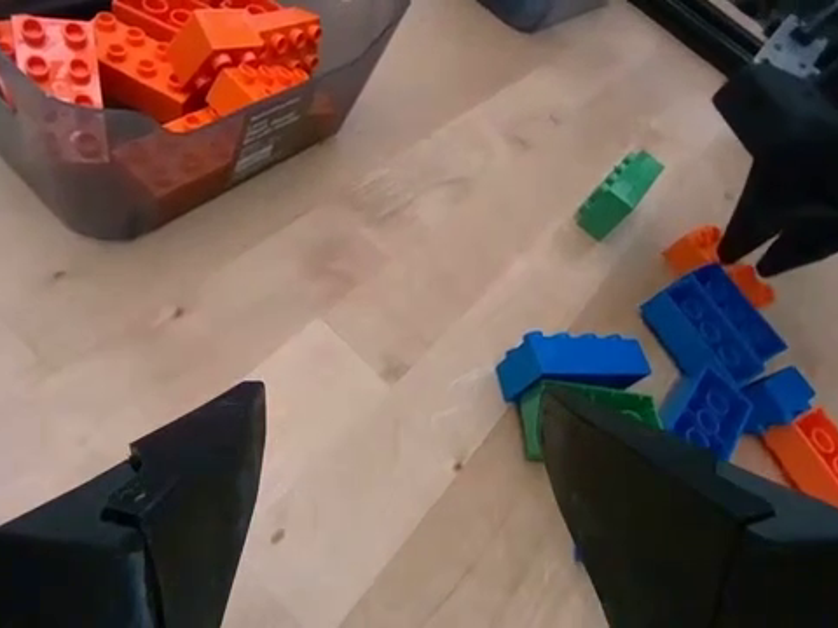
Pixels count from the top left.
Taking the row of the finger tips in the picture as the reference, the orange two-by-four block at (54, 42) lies above it.
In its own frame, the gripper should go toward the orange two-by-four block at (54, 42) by 15 centimeters to the left and 9 centimeters up.
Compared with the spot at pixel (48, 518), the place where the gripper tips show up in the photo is higher.
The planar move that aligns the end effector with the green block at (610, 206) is 15 centimeters to the right and 0 centimeters up.
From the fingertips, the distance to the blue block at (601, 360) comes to 19 centimeters.
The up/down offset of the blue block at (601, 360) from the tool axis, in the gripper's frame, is 5 centimeters down.
